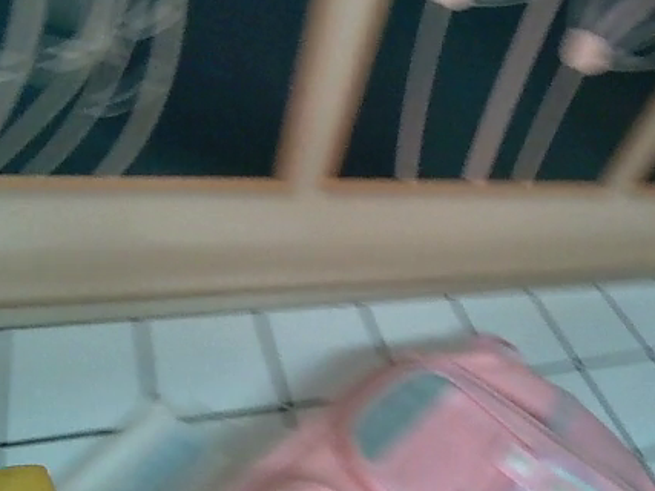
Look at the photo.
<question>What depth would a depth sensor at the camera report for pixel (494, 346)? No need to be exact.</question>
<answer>Around 21 inches.</answer>
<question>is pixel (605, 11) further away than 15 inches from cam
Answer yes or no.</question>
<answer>yes</answer>
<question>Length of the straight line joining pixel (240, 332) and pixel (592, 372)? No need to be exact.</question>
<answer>About 14 inches.</answer>
